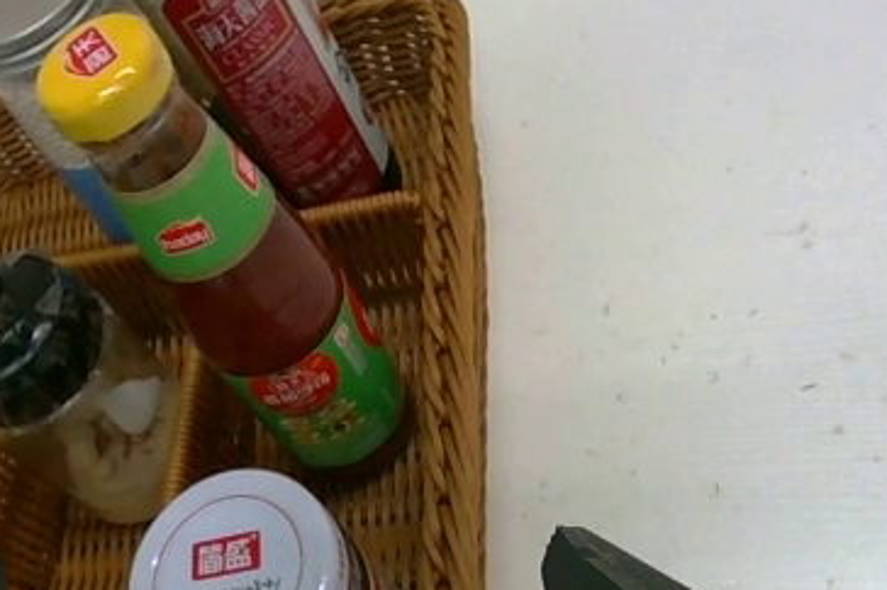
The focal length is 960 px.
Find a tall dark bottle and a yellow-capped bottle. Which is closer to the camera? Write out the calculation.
Tall dark bottle: at (252, 37), depth ≈ 31.7 cm
Yellow-capped bottle: at (227, 254), depth ≈ 26.5 cm
Depths: 26.5 < 31.7
Closer: yellow-capped bottle
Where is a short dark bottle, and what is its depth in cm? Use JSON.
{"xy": [18, 352], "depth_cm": 30.6}
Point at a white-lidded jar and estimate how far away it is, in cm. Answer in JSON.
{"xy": [237, 574], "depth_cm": 25.3}
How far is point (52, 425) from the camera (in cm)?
32.5
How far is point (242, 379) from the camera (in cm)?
30.7
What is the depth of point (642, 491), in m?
0.333
